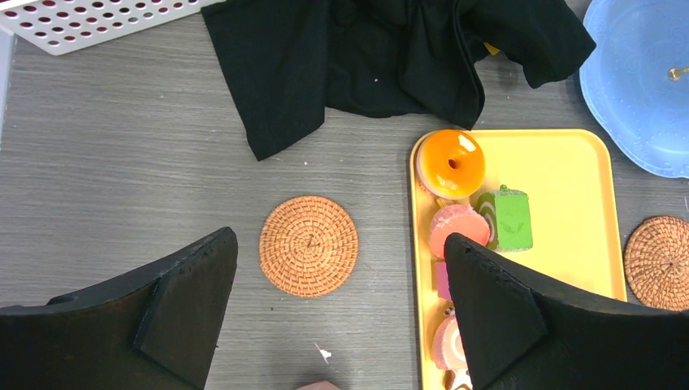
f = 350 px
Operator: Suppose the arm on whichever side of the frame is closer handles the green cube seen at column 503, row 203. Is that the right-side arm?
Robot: Yes.
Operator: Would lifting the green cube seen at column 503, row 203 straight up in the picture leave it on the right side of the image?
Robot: Yes.
